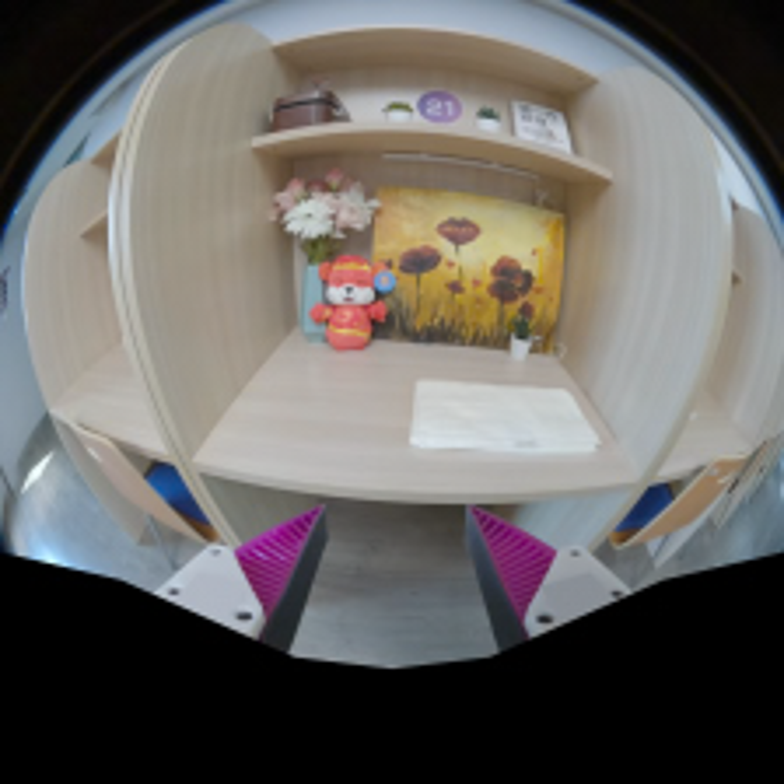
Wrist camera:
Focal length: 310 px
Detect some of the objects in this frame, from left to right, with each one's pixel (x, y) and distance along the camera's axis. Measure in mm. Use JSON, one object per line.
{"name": "blue vase", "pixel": [309, 281], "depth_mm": 674}
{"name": "pink and white flowers", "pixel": [320, 215], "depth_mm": 568}
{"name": "red plush toy", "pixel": [351, 309], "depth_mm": 679}
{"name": "white cloth", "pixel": [446, 414], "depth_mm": 511}
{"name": "yellow poppy painting", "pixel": [467, 267], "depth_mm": 685}
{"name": "small potted plant", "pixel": [523, 323], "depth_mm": 695}

